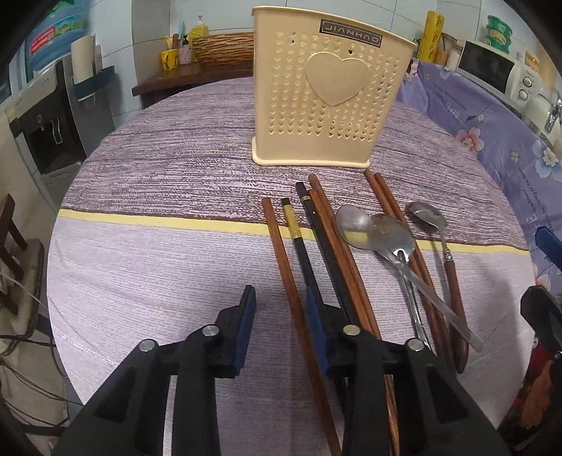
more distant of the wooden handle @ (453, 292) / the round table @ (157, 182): The round table.
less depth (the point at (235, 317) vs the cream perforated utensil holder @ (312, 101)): The point at (235, 317).
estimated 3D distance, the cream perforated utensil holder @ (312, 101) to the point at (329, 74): 30 mm.
